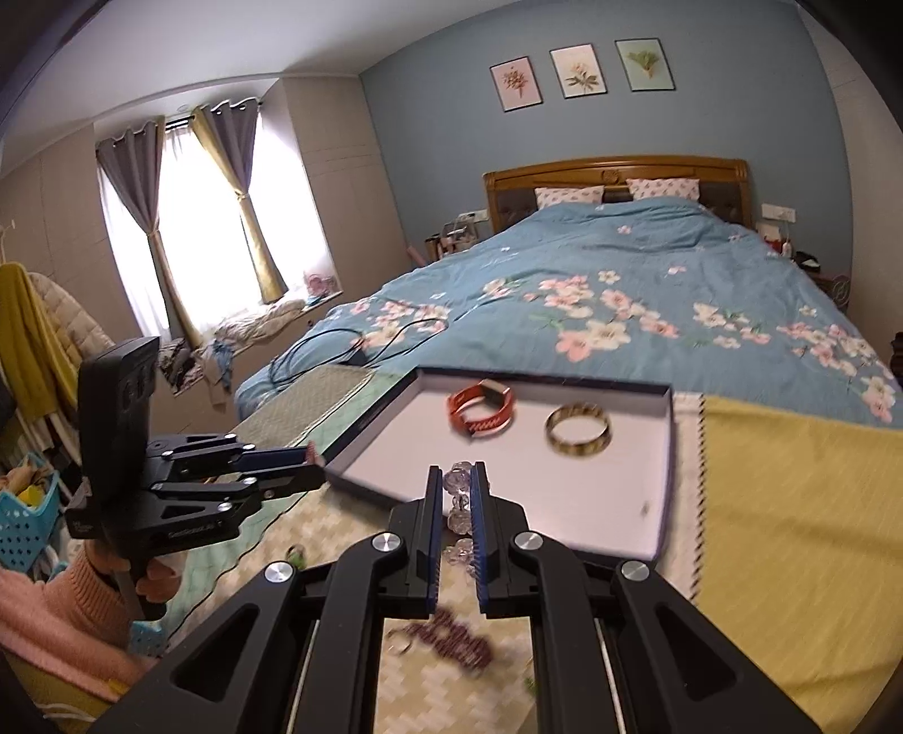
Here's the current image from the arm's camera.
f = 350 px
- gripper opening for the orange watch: 6.9 cm.
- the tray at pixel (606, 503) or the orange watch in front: The tray.
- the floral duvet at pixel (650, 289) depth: 77.8 cm.
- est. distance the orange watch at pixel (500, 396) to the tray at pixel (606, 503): 16.0 cm.
